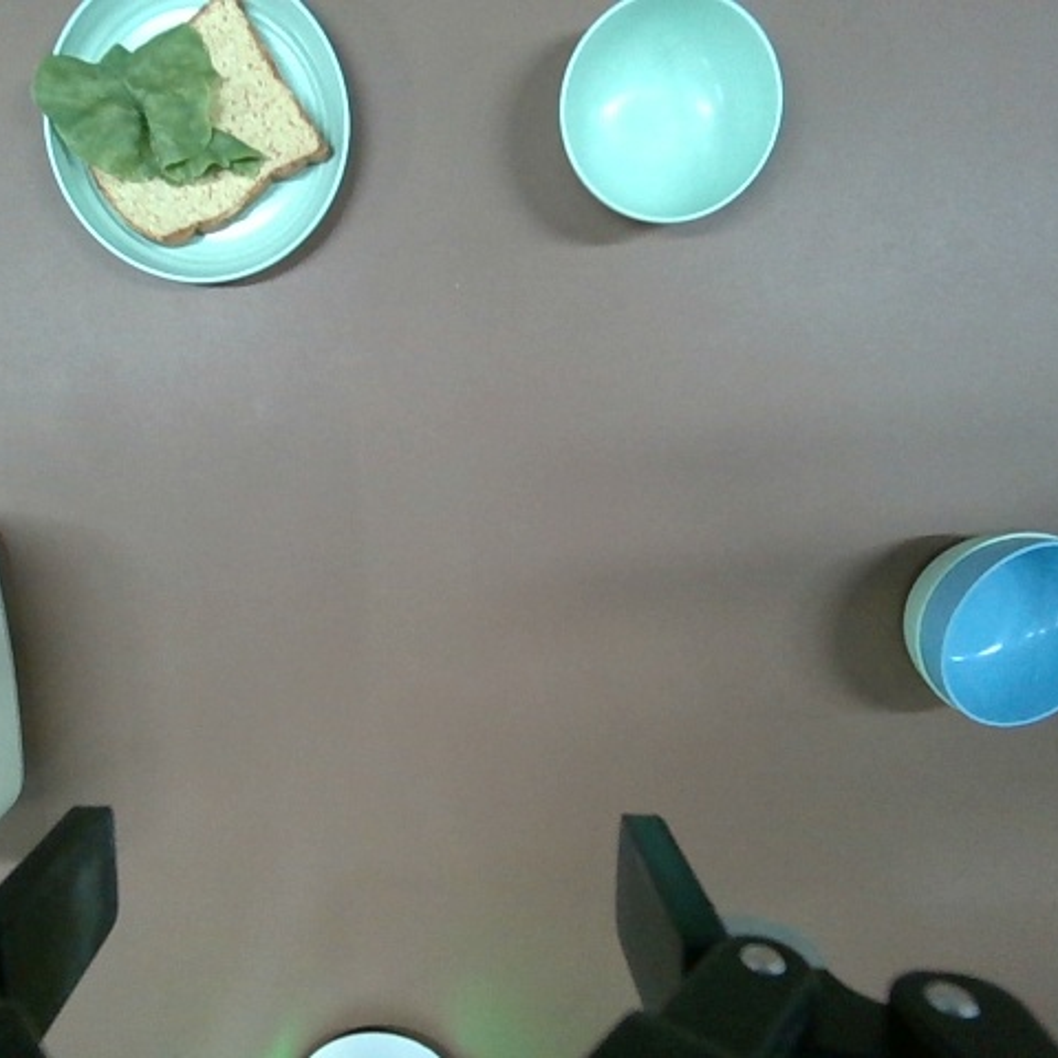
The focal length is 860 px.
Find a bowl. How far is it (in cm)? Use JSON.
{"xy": [671, 87], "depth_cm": 55.2}
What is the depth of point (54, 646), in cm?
64.6
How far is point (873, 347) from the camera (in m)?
0.595
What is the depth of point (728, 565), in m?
0.627
